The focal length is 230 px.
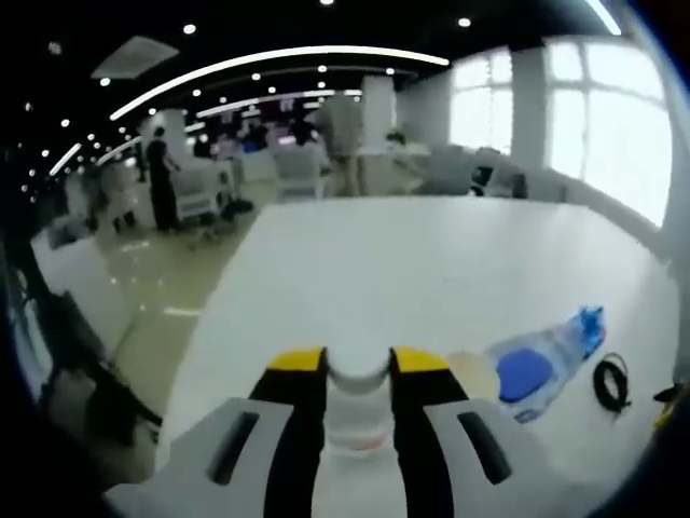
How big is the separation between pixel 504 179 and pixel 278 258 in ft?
7.24

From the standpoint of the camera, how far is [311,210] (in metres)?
0.79

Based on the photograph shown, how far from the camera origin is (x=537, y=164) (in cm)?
197.0

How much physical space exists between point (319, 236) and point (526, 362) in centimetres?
53.7

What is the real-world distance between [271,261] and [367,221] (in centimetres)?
32.2

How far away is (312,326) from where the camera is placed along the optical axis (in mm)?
333

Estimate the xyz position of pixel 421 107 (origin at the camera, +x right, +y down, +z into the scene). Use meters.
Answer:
(1.522, -3.321, 4.313)

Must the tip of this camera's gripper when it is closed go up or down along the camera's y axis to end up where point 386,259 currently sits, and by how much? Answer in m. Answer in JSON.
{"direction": "up", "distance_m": 0.037}

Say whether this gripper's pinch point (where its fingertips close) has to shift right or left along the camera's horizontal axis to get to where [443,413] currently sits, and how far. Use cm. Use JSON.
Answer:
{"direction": "right", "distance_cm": 2.9}

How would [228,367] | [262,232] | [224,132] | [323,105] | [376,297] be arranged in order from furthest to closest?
1. [224,132]
2. [323,105]
3. [262,232]
4. [376,297]
5. [228,367]

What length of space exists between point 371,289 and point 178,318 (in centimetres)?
178.3

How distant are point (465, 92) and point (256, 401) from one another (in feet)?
14.82

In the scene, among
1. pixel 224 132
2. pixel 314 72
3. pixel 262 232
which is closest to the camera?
pixel 262 232

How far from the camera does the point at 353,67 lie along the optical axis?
3713mm

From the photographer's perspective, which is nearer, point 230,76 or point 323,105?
point 323,105

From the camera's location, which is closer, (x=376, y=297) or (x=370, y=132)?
(x=376, y=297)

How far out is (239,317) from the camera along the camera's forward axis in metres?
0.34

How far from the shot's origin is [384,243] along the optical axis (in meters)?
0.57

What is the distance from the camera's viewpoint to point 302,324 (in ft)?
1.10

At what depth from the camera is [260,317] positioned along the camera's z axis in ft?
1.13

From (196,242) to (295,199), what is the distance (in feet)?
5.11

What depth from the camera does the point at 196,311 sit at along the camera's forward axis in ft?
4.82

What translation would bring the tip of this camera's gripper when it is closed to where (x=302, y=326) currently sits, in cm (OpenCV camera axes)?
(-7.7, 6.1, 20.8)

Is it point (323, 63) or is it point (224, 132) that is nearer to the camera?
point (224, 132)

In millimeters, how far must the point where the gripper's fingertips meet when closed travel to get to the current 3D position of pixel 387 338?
207

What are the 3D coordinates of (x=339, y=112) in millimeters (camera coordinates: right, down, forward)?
(-165, -1525, 2161)

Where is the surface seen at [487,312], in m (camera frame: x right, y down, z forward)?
(0.233, 0.103, 0.343)
